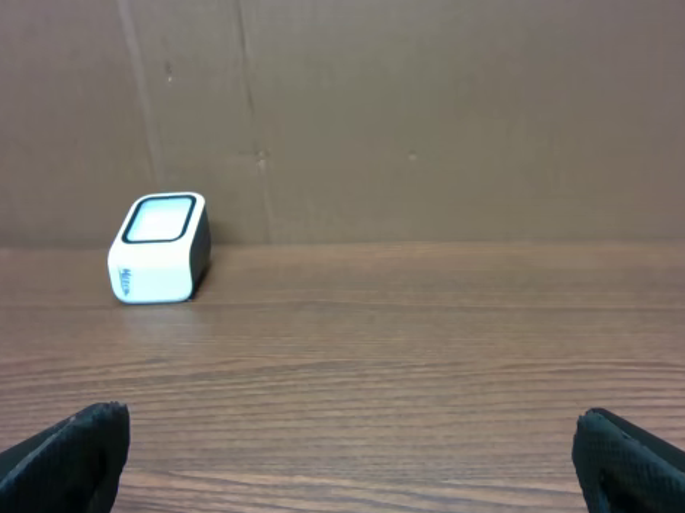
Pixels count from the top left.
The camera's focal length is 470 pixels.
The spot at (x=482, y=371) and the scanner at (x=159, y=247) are 14 inches apart.
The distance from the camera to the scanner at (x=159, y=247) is 20 inches.
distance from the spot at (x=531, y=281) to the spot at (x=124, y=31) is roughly 22 inches
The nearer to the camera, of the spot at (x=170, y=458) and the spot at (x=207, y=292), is the spot at (x=170, y=458).
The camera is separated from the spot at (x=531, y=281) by 20 inches.
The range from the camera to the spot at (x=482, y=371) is 15 inches.
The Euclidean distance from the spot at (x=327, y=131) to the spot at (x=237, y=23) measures 6 inches.
